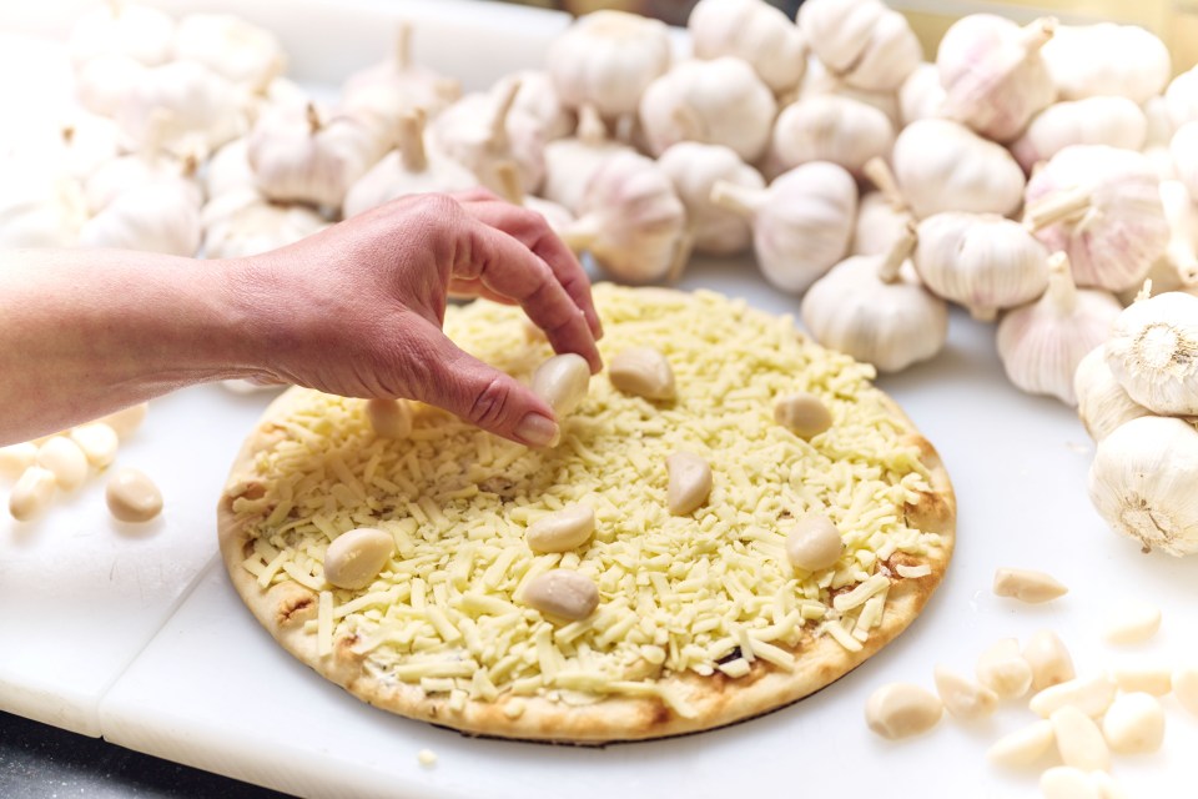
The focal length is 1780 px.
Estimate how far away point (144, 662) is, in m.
0.629
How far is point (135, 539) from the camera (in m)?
0.680
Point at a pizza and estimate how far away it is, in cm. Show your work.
Location: (638, 554)
Opposite edges: (228, 564), (952, 504)
Size in the image = √((952 - 228)² + (564 - 504)²) = 726 px
Physical size ≈ 26.5 cm
Depth = focal length · physical size / size in the image = 1780 · 26.5 / 726 = 65.0 cm
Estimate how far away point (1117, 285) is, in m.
0.741
